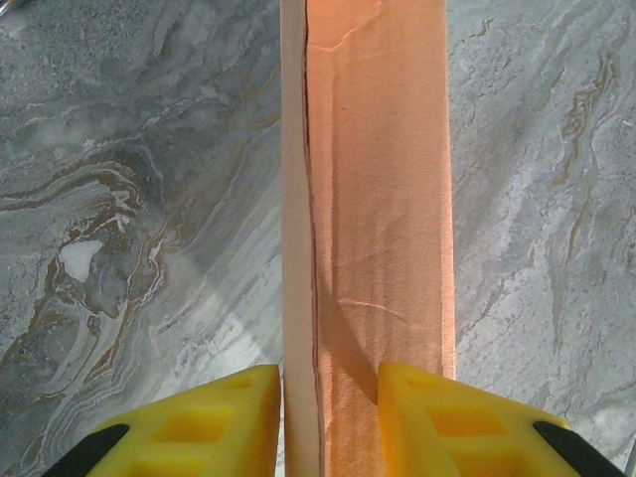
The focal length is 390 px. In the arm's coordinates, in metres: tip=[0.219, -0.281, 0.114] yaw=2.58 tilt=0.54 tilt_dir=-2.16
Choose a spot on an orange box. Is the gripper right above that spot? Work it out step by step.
Orange box: at (383, 199)
Spot straight below the gripper: (328, 385)
Offset right in the picture ≈ 0.013 m
Offset up in the picture ≈ 0.045 m
Picture right, in the arm's axes = (cos(yaw), sin(yaw)) = (cos(2.58), sin(2.58)) = (-0.846, 0.533)
Picture up, in the arm's axes = (-sin(yaw), cos(yaw)) = (-0.533, -0.846)
Move = offset right * picture right + offset up * picture up = 0.013 * (-0.846, 0.533) + 0.045 * (-0.533, -0.846) = (-0.035, -0.031) m
Goal = tip + move = (0.219, -0.281) + (-0.035, -0.031) = (0.184, -0.312) m
Distance to move = sqrt((-0.035)^2 + (-0.031)^2) = 0.047 m
Lined up (within 0.02 m)? 0.047 >= 0.02, so no
